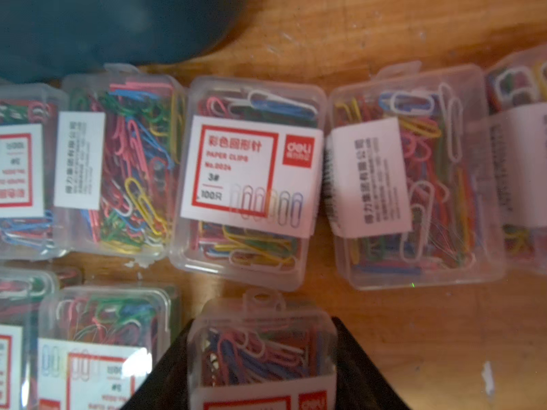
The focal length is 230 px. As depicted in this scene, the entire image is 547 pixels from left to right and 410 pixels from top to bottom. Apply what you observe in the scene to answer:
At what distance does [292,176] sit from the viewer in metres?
0.080

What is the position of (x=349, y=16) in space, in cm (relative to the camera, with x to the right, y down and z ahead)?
(3.4, -7.9, 10.2)

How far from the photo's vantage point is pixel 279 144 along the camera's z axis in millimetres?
80

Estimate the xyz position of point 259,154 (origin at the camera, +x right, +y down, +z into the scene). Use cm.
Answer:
(-0.5, -1.7, 8.1)

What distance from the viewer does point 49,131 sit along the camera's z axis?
0.089 meters

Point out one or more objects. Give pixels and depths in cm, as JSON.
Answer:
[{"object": "wooden tabletop", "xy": [441, 337], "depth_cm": 9.9}]

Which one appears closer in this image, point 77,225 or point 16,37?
point 16,37

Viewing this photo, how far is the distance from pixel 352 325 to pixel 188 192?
0.284 feet

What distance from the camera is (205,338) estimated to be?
0.215 ft

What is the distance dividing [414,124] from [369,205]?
0.031 meters

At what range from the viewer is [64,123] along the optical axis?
0.087 m

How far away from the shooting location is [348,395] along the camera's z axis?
0.076 metres

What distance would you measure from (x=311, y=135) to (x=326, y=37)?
0.055 metres

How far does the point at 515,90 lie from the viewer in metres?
0.075

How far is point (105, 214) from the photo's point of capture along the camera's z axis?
0.089 meters

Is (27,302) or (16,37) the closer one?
(16,37)

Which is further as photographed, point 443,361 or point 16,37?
point 443,361
